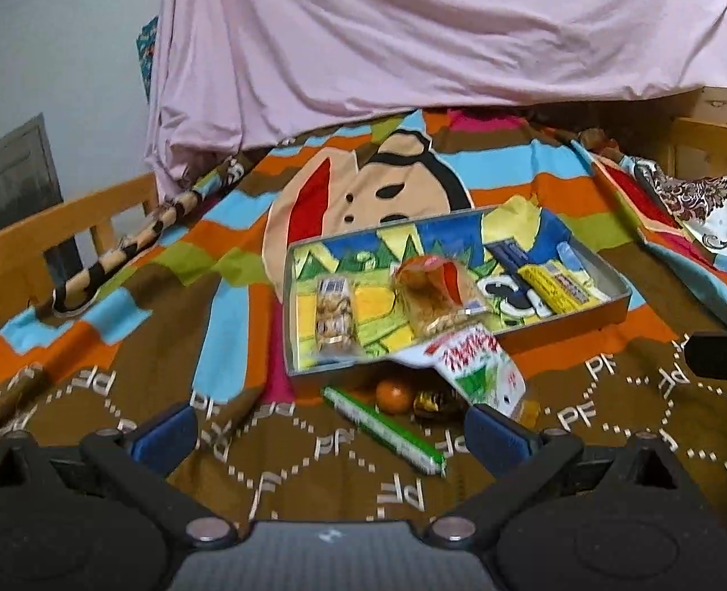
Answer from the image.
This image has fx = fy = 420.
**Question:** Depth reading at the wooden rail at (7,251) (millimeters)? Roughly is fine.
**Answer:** 403 mm

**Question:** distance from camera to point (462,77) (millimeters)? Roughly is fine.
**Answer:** 702 mm

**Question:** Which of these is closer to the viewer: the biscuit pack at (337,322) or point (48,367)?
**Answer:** Point (48,367)

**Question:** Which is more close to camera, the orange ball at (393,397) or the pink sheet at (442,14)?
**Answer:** The orange ball

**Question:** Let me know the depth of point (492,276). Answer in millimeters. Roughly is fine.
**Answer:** 483 mm

